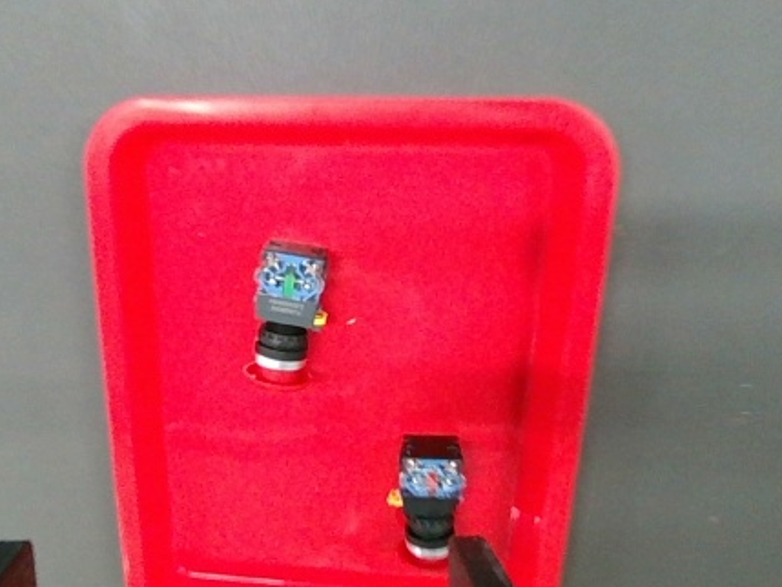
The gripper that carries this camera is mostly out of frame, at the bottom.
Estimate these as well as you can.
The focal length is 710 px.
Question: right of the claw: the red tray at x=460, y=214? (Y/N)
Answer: Y

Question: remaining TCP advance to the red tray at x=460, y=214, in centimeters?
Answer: 21.1 cm from the fingertips.

